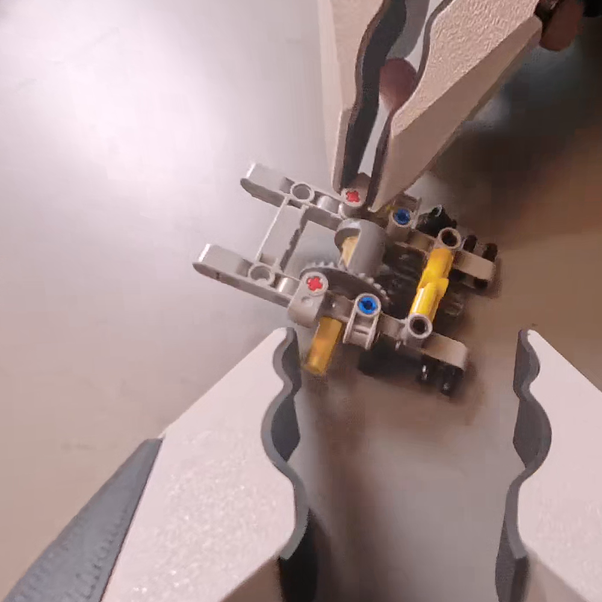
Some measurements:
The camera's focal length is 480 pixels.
From the camera's point of view, is pixel column 531, row 165 or pixel column 410, row 216 farther away?

Pixel column 531, row 165

Depth comparison between pixel column 211, row 322 and pixel column 365, row 583: which is farther?

Pixel column 211, row 322

Pixel column 546, row 99 — depth (mm)?

195 mm

Okay, pixel column 74, row 117 versus pixel column 461, row 315: which one's closer to the camera?

Pixel column 461, row 315

